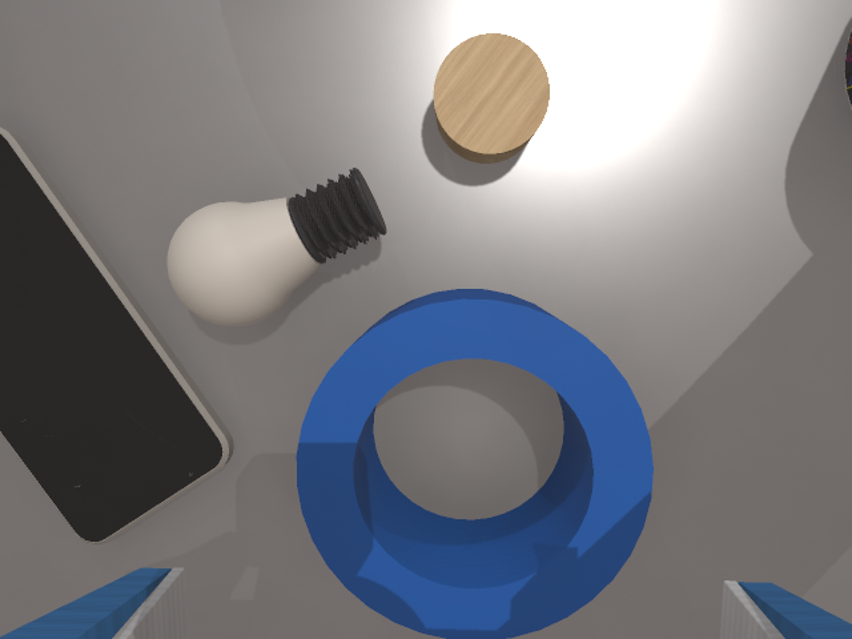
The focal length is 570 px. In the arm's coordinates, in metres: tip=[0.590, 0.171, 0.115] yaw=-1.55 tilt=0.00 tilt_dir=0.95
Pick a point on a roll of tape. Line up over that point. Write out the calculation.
Roll of tape: pixel (495, 554)
Spot straight below the gripper: (450, 413)
Offset right in the picture ≈ 0.017 m
Offset up in the picture ≈ -0.043 m
Picture right, in the arm's axes = (cos(yaw), sin(yaw)) = (cos(-1.55), sin(-1.55)) = (0.021, -1.000)
Picture up, in the arm's axes = (-sin(yaw), cos(yaw)) = (1.000, 0.021)
Move = offset right · picture right + offset up · picture up = 0.017 · (0.021, -1.000) + (-0.043) · (1.000, 0.021) = (-0.043, -0.018) m
New position = tip + move = (0.590, 0.171) + (-0.043, -0.018) = (0.547, 0.153) m
Distance to move = √((-0.043)² + (-0.018)²) = 0.047 m
Lined up already (within 0.02 m)? 0.047 ≥ 0.02, so no
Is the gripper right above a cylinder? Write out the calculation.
Cylinder: pixel (490, 97)
Spot straight below the gripper: (450, 413)
Offset right in the picture ≈ 0.013 m
Offset up in the picture ≈ 0.115 m
Picture right, in the arm's axes = (cos(yaw), sin(yaw)) = (cos(-1.55), sin(-1.55)) = (0.021, -1.000)
Picture up, in the arm's axes = (-sin(yaw), cos(yaw)) = (1.000, 0.021)
Move = offset right · picture right + offset up · picture up = 0.013 · (0.021, -1.000) + 0.115 · (1.000, 0.021) = (0.115, -0.011) m
New position = tip + move = (0.590, 0.171) + (0.115, -0.011) = (0.705, 0.160) m
Distance to move = √(0.115² + (-0.011)²) = 0.116 m
Lined up (within 0.02 m)? 0.116 ≥ 0.02, so no
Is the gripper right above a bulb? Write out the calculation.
Bulb: pixel (266, 248)
Spot straight below the gripper: (450, 413)
Offset right in the picture ≈ -0.059 m
Offset up in the picture ≈ 0.065 m
Picture right, in the arm's axes = (cos(yaw), sin(yaw)) = (cos(-1.55), sin(-1.55)) = (0.021, -1.000)
Picture up, in the arm's axes = (-sin(yaw), cos(yaw)) = (1.000, 0.021)
Move = offset right · picture right + offset up · picture up = -0.059 · (0.021, -1.000) + 0.065 · (1.000, 0.021) = (0.064, 0.060) m
New position = tip + move = (0.590, 0.171) + (0.064, 0.060) = (0.654, 0.231) m
Distance to move = √(0.064² + 0.060²) = 0.088 m
Lined up (within 0.02 m)? 0.088 ≥ 0.02, so no
